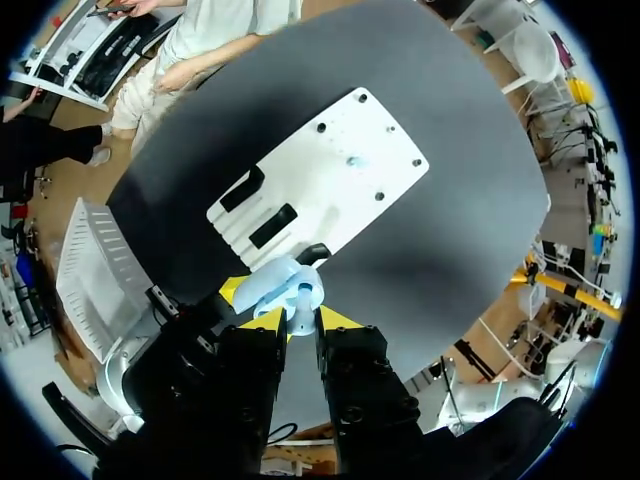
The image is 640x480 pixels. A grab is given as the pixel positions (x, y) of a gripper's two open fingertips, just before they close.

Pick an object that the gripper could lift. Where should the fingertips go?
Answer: [[264, 212], [285, 237]]

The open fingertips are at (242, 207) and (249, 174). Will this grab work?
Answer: No

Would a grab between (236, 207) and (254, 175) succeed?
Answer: No

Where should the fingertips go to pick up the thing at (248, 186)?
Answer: [[236, 178], [256, 203]]

